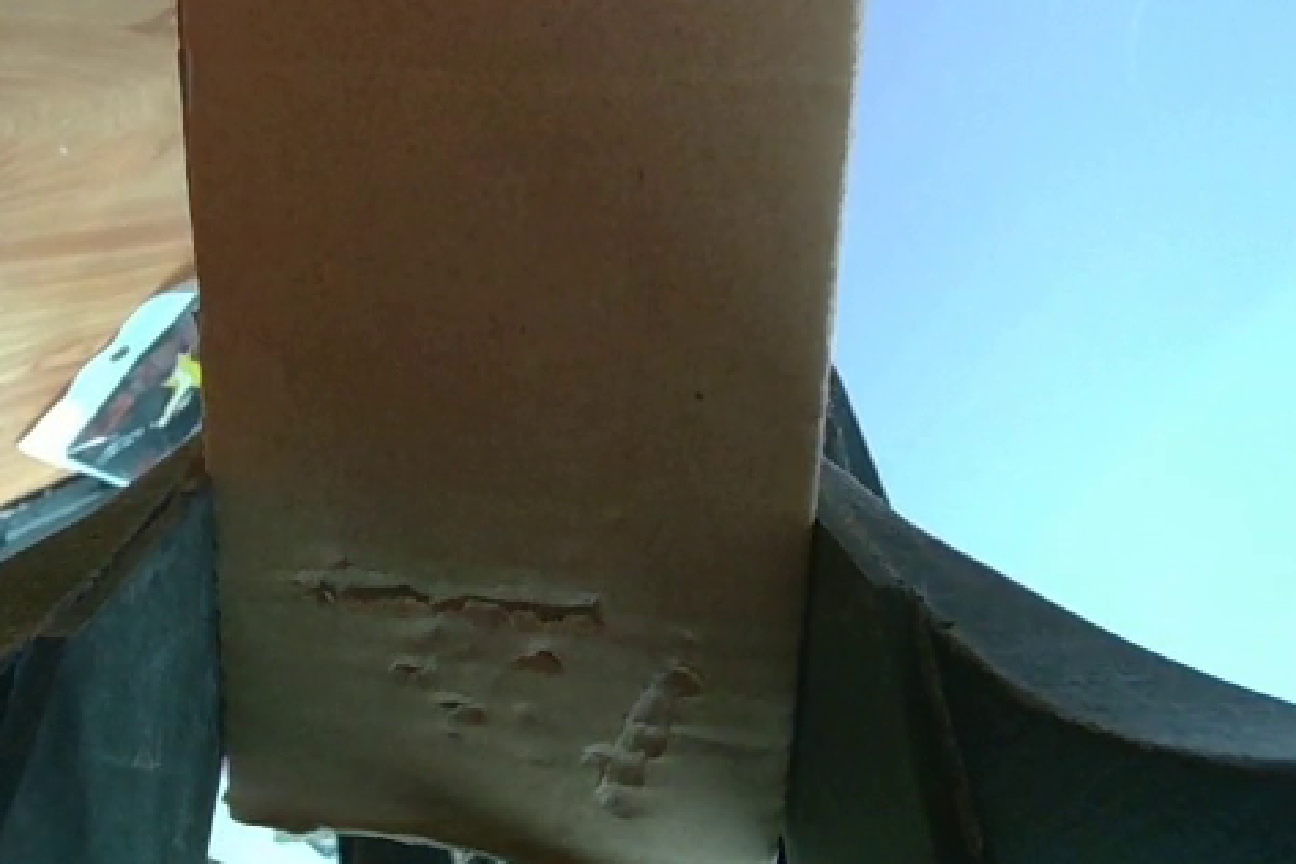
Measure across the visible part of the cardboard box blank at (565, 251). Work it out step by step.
Real size ≈ 5.3 cm
Endpoints: (198, 251), (832, 251)
Apparent size = 832 - 198 = 634 px
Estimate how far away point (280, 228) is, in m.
0.100
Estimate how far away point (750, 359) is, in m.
0.098
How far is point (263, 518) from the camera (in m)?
0.101
